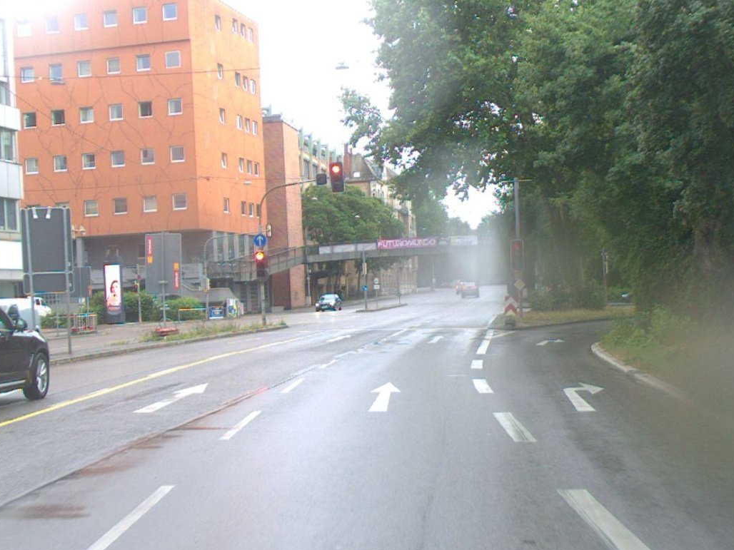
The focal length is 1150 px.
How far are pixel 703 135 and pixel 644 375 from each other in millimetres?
4917

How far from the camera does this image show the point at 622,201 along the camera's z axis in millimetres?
32008

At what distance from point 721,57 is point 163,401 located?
11847 mm

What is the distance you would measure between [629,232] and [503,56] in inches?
960

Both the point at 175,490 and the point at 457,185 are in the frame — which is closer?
the point at 175,490

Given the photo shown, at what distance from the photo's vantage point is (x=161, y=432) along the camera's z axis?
13245 millimetres

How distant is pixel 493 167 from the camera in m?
63.5

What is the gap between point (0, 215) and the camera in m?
61.5

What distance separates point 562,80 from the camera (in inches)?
1157

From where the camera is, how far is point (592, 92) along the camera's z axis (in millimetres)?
30957

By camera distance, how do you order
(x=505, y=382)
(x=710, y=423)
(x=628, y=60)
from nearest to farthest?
(x=710, y=423) < (x=505, y=382) < (x=628, y=60)

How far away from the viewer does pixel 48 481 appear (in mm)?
9699

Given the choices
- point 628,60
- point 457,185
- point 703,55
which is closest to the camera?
point 703,55

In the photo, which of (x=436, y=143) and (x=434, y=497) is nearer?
(x=434, y=497)

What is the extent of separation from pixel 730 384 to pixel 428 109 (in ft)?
136

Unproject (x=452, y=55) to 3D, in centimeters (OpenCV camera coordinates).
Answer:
(390, -951, 5259)

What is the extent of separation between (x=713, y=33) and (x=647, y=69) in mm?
2151

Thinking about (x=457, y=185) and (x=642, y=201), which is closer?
(x=642, y=201)

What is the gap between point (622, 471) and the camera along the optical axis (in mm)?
10043

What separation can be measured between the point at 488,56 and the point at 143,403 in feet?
132

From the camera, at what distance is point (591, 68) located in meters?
29.6

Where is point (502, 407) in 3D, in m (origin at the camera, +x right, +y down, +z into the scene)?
(1.86, 1.74, 15.77)

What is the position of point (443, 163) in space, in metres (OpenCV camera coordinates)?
(3.81, -5.37, 57.83)
